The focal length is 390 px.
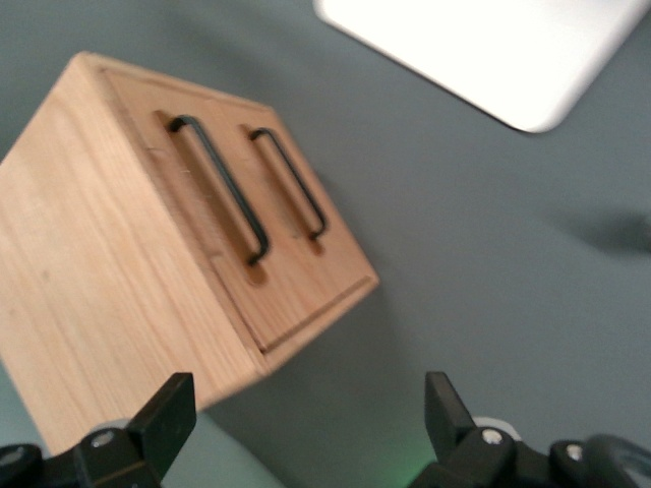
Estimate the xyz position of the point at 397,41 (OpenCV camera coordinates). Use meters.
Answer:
(0.095, -0.290, 0.554)

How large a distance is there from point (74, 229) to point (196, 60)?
1.468ft

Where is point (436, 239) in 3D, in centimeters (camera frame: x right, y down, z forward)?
(15.8, -0.8, 58.1)

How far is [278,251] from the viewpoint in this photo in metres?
0.437

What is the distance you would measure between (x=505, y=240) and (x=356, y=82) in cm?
31.6

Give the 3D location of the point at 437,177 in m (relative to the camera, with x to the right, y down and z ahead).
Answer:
(0.155, -0.097, 0.565)

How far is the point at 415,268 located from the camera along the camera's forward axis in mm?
601

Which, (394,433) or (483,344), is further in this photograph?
(394,433)

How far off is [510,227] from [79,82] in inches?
20.54

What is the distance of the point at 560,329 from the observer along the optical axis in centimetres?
53.5

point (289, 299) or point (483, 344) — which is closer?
point (289, 299)

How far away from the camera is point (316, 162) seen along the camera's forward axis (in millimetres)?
635

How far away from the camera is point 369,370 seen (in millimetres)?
662

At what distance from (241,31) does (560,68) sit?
485mm

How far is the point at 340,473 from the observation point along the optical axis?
0.722 meters

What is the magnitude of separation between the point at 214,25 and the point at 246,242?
1.580ft

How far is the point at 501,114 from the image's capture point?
0.518m

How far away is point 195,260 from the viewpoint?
0.319m

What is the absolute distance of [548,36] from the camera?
483mm

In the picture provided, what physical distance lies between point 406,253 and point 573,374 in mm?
283

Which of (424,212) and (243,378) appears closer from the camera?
(243,378)

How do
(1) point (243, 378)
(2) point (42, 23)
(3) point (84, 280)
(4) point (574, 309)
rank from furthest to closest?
(2) point (42, 23), (4) point (574, 309), (3) point (84, 280), (1) point (243, 378)

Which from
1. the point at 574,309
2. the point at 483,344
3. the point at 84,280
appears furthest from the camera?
the point at 483,344
